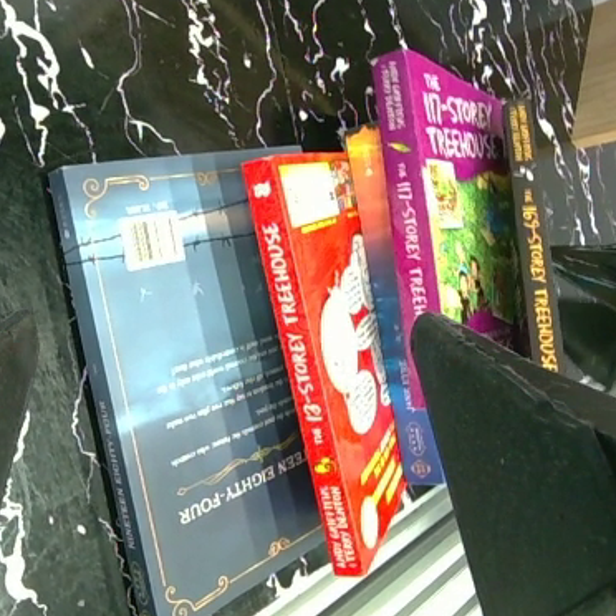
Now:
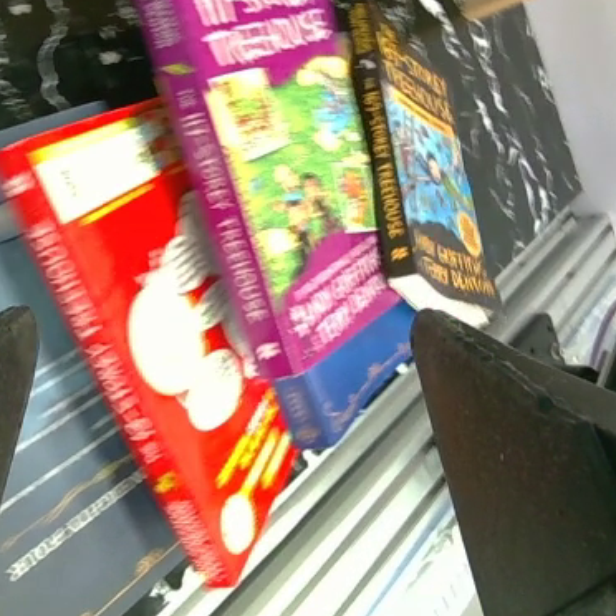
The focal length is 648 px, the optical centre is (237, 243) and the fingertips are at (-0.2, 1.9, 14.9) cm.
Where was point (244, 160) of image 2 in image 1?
[438, 227]
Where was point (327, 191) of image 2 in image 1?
[483, 275]
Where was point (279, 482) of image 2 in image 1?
[394, 504]
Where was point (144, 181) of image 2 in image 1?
[334, 214]
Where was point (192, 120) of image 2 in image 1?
[405, 187]
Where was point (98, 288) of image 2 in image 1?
[303, 287]
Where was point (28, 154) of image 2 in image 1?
[273, 168]
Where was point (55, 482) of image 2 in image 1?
[223, 450]
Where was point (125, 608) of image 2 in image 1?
[253, 583]
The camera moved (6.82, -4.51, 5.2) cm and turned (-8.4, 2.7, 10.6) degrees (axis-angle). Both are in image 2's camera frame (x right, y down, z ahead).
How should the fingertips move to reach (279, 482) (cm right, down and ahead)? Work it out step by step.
In image 1: (394, 504)
Lens distortion: small
With the camera's turn undone = (394, 504) rotated by (8.4, -2.7, -10.6) degrees = (390, 369)
Disparity in y = 369 - 482 = -113 px
Pixels from centre = 369 - 243 = 126 px
Depth = (focal length * move down - pixels from centre * move ahead) / disparity = (648 * (-4.51) - 126 * 5.2) / (-113) = (-2922.48 - 655.2) / (-113) = -3577.68 / (-113) = 31.7 cm
Right of the camera = (x - centre x) * depth / focal length = (279 - 237) * 31.7 / 648 = 2.1 cm
Down from the camera = (y - centre y) * depth / focal length = (482 - 243) * 31.7 / 648 = 11.7 cm
From the fingertips = (right, down, depth) - fingertips = (2.1, 11.7, 31.7) - (-0.2, 1.9, 14.9) = (2.3, 9.8, 16.8) cm
Between the fingers? no
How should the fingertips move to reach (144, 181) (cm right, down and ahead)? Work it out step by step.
In image 1: (334, 214)
Lens distortion: small
With the camera's turn undone = (334, 214) rotated by (8.4, -2.7, -10.6) degrees = (289, 104)
Disparity in x = 289 - 144 = 145 px
Pixels from centre = 289 - 237 = 52 px
Depth = (focal length * move right - pixels from centre * move ahead) / disparity = (648 * 6.82 - 52 * 5.2) / 145 = (4419.36 - 270.4) / 145 = 4148.96 / 145 = 28.6 cm
Right of the camera = (x - centre x) * depth / focal length = (144 - 237) * 28.6 / 648 = -4.1 cm
Down from the camera = (y - centre y) * depth / focal length = (181 - 243) * 28.6 / 648 = -2.7 cm
From the fingertips = (right, down, depth) - fingertips = (-4.1, -2.7, 28.6) - (-0.2, 1.9, 14.9) = (-3.9, -4.6, 13.7) cm
Between the fingers? no
